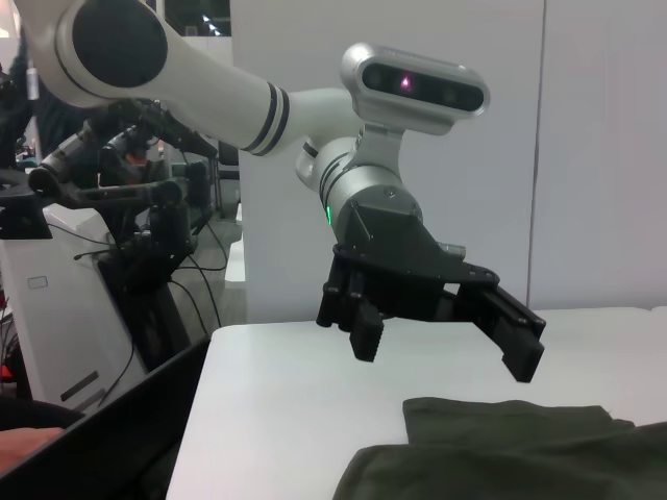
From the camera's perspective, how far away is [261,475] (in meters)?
0.51

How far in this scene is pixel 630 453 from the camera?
0.51m

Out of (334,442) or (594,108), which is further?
(594,108)

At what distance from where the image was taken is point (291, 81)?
2.559 feet

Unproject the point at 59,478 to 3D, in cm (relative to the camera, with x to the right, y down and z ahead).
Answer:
(-25.2, 20.4, 57.4)

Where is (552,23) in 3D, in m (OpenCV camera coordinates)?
(0.258, -0.278, 0.773)

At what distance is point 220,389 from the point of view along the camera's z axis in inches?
25.94

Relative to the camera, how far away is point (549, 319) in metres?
0.85

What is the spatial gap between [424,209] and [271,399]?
34.7cm

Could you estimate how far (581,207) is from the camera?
2.780ft

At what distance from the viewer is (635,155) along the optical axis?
0.83 metres

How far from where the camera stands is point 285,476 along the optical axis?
0.50 meters

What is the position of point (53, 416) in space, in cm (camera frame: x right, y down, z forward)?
(-55.0, 31.5, 122.5)

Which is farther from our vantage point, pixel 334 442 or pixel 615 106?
pixel 615 106

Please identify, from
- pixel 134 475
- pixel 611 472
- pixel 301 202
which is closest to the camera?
pixel 611 472

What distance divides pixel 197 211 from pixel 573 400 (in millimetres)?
1475

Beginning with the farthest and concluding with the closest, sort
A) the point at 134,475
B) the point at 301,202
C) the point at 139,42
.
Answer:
the point at 301,202 > the point at 134,475 > the point at 139,42

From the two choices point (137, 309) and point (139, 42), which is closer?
point (139, 42)

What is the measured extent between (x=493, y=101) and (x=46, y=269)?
129.6 centimetres

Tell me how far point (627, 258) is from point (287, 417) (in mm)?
542

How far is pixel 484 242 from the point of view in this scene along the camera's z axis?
861mm

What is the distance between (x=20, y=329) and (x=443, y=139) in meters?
1.28

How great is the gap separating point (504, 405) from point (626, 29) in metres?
0.49
